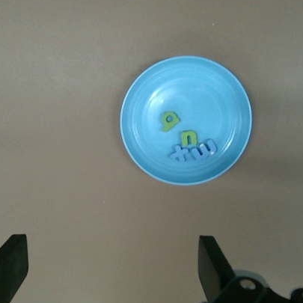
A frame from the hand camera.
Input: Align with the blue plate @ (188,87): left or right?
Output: I'm going with right.
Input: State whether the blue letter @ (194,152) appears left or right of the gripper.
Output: Right!
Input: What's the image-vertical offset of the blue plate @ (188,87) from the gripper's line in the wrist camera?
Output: Moving 12.1 cm up aligns it.
